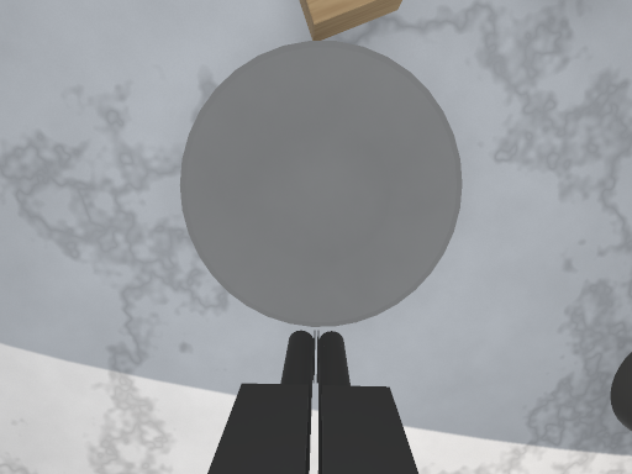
Q1. If I'm looking through this camera, how far away is the plate near (321, 183)?
A1. It's 6.4 in away.

Q2. How far does the spot at (284, 259) lie from the point of view of this shot?
A2. 6.7 in, roughly.

Q3. The spot at (217, 99) and the spot at (120, 161): which is further from the camera?
A3. Looks like the spot at (120, 161).

Q4. Work out how far the spot at (108, 354) is from the camera's viewpoint.
A4. Its depth is about 7.2 in.

Q5. What depth would a depth sensor at the camera report for the spot at (146, 405)?
A5. Its depth is about 7.5 in.

Q6. Estimate how far from the lens the spot at (448, 21) is.
A6. Close to 6.0 in.

Q7. Next, the distance between the spot at (108, 354) and the plate near (321, 183).
A7. Estimated: 7.3 in.

